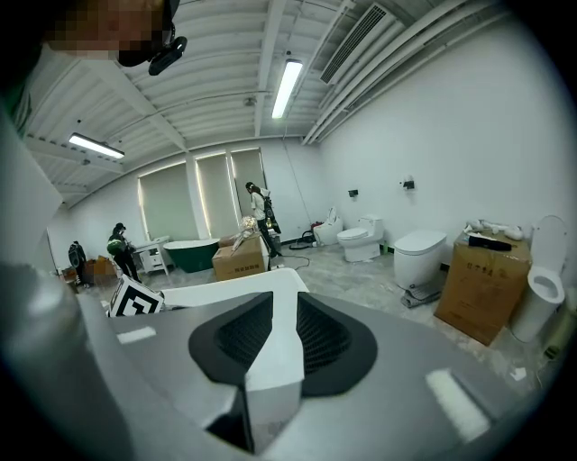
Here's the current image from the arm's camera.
1. what is distance of point column 232, row 231 to the camera
3.30 m.
2. For my depth test, please say which of point column 348, row 189 and point column 347, row 283 is the farther object.
Point column 348, row 189.
3. distance from camera to point column 285, row 161?
3.32 m.
